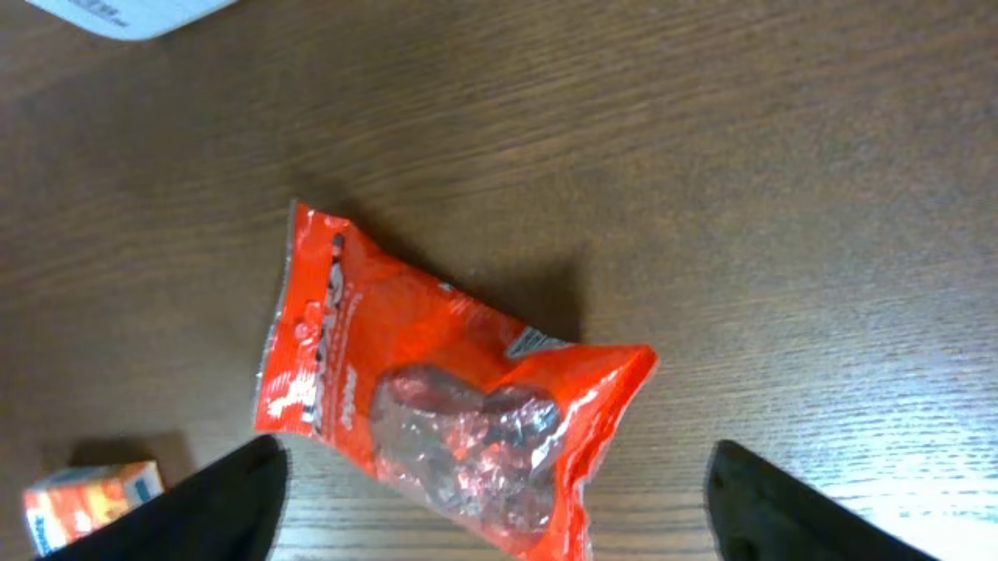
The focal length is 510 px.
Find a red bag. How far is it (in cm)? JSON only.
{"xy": [470, 407], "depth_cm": 17.5}
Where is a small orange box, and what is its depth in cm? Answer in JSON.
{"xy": [81, 497], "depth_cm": 26.3}
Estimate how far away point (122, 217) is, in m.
0.259
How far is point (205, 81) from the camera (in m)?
0.235
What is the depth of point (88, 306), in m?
0.274
